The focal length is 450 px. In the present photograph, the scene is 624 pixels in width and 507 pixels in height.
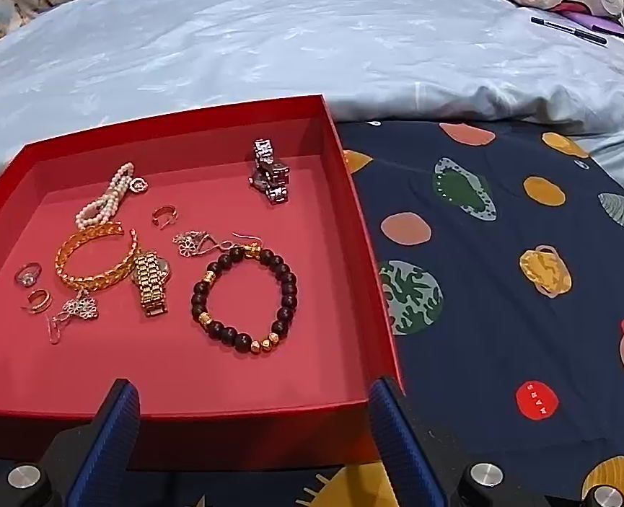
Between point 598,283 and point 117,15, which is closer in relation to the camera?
point 598,283

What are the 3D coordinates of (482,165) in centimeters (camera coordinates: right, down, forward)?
(12.9, -6.6, 31.5)

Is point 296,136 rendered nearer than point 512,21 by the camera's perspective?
Yes

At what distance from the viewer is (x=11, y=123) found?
0.37m

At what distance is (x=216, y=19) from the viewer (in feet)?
1.91

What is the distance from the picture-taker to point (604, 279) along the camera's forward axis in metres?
0.23

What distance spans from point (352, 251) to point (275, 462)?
11.2cm

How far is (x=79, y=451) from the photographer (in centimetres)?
7.5

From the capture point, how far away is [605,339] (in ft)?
0.65

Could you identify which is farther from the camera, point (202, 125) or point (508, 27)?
point (508, 27)

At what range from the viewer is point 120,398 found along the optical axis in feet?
0.32

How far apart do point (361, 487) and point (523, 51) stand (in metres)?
0.52

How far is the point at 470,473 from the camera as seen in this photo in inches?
2.98

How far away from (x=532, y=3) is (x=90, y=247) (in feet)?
2.79

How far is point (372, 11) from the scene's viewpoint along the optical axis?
1.955 ft

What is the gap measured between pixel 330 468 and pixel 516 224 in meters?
0.19

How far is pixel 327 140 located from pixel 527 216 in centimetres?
14.2

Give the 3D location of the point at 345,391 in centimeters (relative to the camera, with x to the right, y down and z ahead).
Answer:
(1.5, 5.9, 18.5)

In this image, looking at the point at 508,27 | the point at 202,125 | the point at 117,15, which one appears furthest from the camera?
the point at 117,15

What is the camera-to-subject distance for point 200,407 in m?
0.18

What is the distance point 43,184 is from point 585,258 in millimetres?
399

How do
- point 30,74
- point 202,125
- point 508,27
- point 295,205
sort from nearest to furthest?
point 295,205 < point 202,125 < point 30,74 < point 508,27

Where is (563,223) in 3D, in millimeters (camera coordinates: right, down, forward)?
(170, -22, 267)
